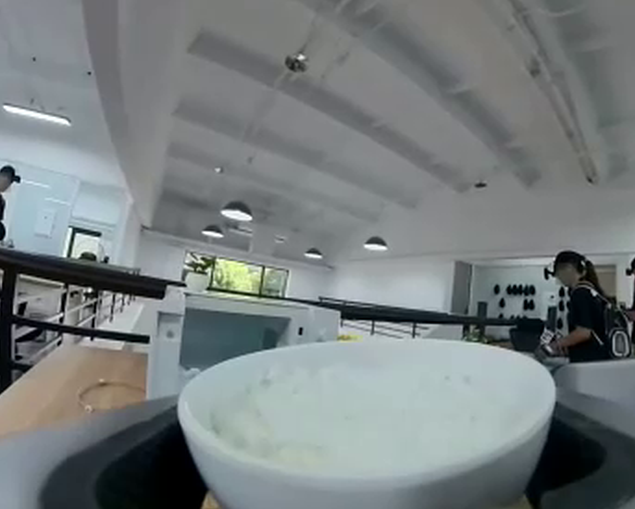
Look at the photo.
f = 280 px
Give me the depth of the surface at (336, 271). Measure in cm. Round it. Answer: 677
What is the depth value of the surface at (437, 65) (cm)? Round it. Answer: 257
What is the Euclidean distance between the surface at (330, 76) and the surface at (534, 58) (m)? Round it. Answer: 2.29
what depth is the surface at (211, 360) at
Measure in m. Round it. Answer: 0.86
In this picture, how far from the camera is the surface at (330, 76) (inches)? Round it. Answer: 124
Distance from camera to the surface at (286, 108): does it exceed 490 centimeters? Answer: No
